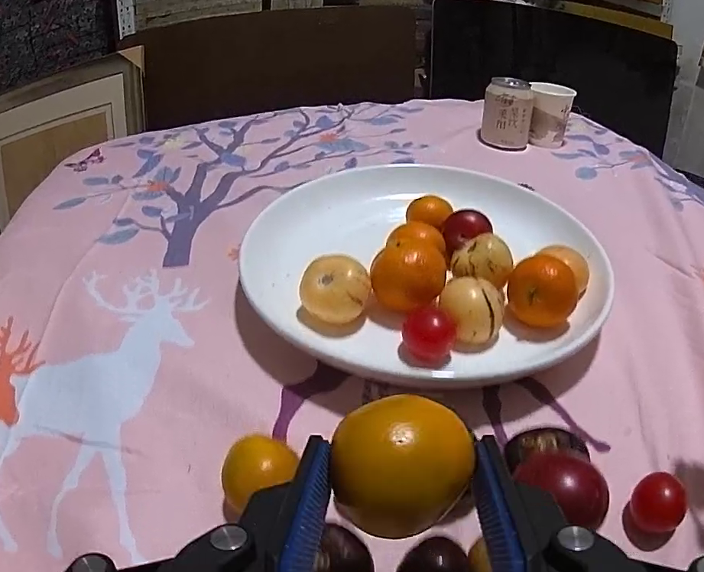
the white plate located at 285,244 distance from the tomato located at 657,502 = 29.4 cm
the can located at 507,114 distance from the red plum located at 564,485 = 51.7 cm
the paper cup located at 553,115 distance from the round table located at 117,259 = 55.3 cm
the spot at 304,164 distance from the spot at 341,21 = 98.4 cm
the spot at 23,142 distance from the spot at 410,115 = 122.1 cm
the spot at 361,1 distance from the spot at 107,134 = 87.0 cm
